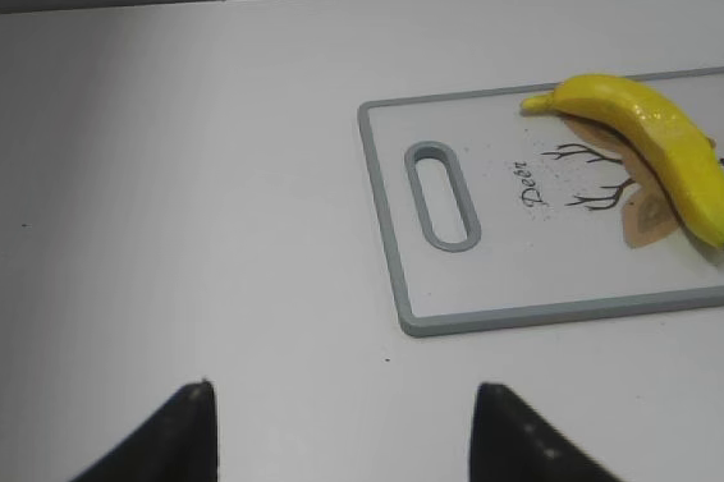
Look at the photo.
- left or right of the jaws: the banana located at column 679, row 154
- right
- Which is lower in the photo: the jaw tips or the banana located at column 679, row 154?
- the jaw tips
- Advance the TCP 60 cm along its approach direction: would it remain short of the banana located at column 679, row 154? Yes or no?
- no
